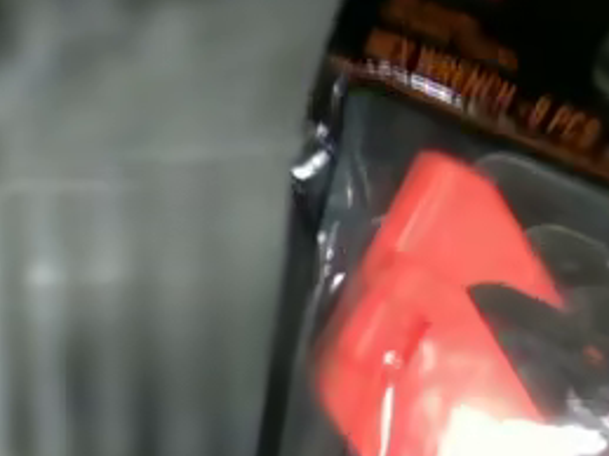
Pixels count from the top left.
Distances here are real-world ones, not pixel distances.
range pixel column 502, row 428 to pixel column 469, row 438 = 0.005m
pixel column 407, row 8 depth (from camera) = 0.111m
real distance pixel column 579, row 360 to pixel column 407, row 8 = 0.056m
